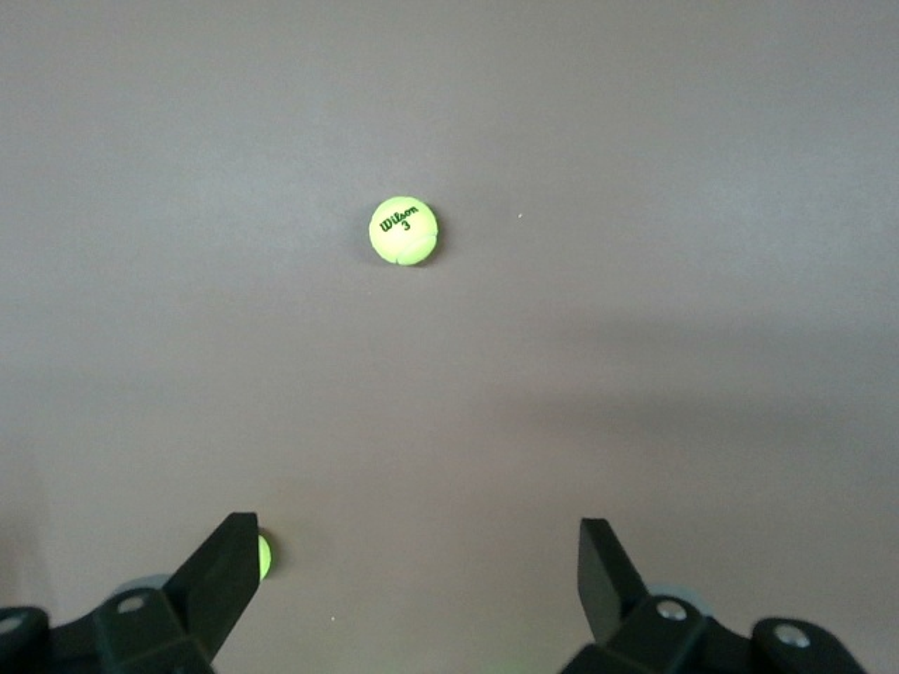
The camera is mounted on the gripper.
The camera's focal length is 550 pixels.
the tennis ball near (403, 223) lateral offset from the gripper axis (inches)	1.5 left
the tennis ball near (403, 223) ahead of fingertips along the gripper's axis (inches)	14.8
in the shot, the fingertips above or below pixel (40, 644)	above
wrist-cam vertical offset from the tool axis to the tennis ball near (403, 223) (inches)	5.7 up
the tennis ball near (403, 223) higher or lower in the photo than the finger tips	higher
